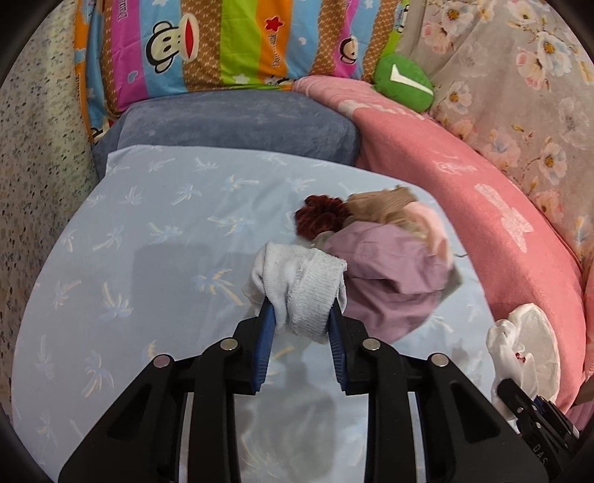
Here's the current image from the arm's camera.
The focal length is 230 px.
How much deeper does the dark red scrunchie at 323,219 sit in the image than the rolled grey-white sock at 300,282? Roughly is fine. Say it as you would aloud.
six inches
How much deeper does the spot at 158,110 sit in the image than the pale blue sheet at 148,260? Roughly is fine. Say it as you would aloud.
ten inches
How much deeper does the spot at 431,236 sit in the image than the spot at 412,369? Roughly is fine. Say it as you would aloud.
six inches
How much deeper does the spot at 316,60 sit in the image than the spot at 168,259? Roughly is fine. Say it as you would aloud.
twenty-one inches
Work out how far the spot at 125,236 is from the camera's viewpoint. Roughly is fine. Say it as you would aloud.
nine inches
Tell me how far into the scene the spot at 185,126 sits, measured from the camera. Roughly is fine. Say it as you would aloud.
seventeen inches
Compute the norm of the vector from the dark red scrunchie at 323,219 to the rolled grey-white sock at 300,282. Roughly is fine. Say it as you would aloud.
seven inches
